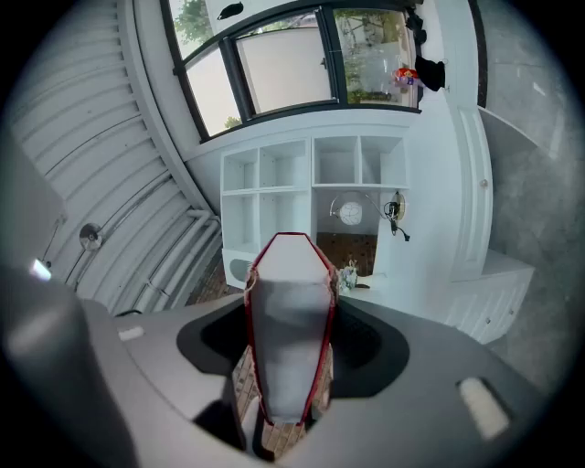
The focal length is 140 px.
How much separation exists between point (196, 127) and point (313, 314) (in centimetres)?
201.8

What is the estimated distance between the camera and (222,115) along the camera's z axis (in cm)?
111.2

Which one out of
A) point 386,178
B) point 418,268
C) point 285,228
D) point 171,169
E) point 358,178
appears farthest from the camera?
point 171,169

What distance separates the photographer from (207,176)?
1.359m

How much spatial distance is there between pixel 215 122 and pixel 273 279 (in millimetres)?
1850

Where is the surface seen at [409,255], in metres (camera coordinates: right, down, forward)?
(0.559, 0.119, 0.541)

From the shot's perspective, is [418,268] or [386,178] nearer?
[418,268]

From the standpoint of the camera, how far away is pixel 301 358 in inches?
2.82

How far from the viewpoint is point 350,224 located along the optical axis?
0.738 meters

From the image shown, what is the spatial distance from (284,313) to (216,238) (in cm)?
183.8

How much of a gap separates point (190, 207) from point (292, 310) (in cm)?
211.4

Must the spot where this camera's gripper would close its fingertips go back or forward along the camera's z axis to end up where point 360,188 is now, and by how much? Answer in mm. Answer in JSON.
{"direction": "forward", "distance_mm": 584}

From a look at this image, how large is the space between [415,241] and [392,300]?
0.388 meters

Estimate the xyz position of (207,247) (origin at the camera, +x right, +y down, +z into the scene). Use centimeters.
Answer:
(-104.3, 20.1, 150.8)

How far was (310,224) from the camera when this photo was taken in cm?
76.7

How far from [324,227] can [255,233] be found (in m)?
0.751

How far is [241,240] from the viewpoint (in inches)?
44.49

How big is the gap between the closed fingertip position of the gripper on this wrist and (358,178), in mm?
712

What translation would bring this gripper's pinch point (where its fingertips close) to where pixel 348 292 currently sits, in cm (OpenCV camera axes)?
(36.9, 34.9, 71.9)

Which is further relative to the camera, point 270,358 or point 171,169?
point 171,169

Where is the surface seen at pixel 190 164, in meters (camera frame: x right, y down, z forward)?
(-1.173, -0.751, 1.277)

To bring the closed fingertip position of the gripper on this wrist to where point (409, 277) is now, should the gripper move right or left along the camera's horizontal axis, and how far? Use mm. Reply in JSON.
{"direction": "right", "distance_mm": 554}

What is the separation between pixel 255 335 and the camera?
0.237 ft

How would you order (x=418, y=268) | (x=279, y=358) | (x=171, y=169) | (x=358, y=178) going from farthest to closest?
(x=171, y=169) > (x=358, y=178) > (x=418, y=268) > (x=279, y=358)

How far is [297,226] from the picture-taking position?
102.5cm

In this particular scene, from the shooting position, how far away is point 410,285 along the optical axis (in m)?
0.495
